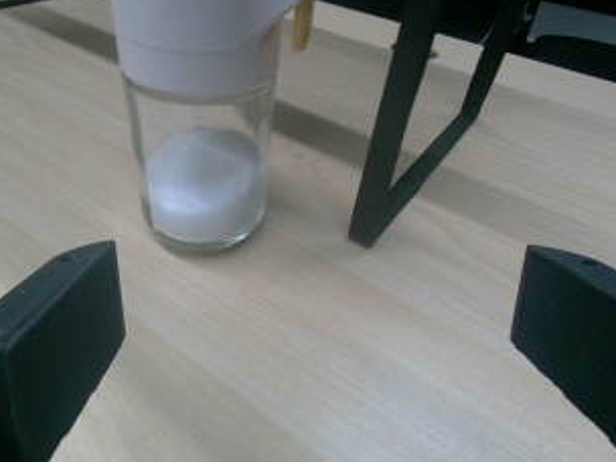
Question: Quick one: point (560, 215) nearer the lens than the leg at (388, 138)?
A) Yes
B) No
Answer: B

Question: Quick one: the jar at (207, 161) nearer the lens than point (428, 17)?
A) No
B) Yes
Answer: A

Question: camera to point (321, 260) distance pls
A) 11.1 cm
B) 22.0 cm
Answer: B

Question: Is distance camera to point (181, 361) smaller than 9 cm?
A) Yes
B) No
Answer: B

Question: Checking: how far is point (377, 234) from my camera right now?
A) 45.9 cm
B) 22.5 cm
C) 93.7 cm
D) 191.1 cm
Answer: B

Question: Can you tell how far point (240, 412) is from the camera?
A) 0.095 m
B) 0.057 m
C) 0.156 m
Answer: C

